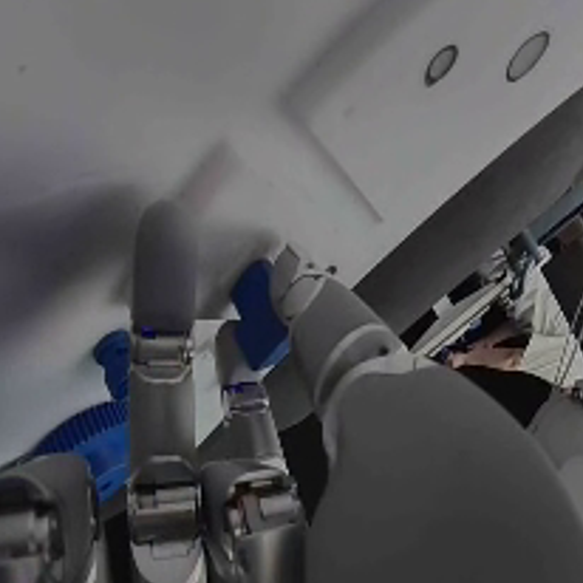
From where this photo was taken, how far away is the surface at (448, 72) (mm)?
Its depth is about 113 mm.
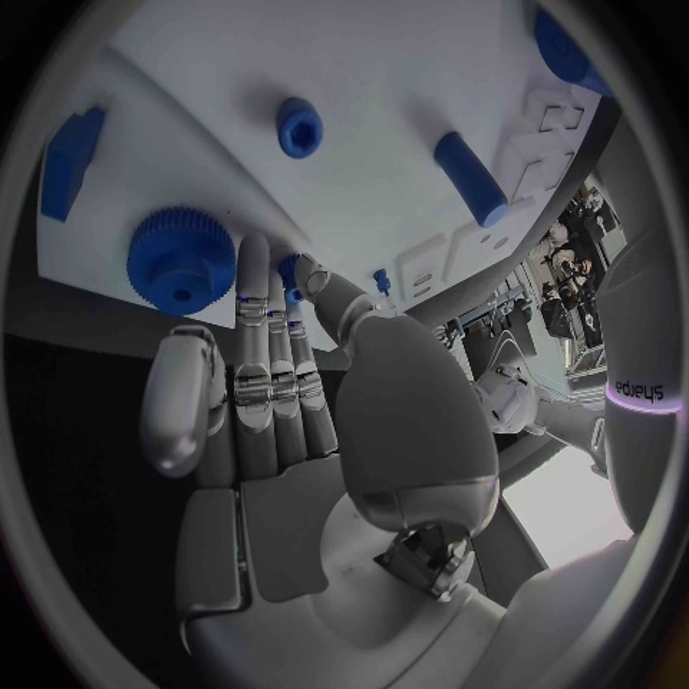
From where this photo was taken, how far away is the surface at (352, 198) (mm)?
Its depth is about 93 mm.
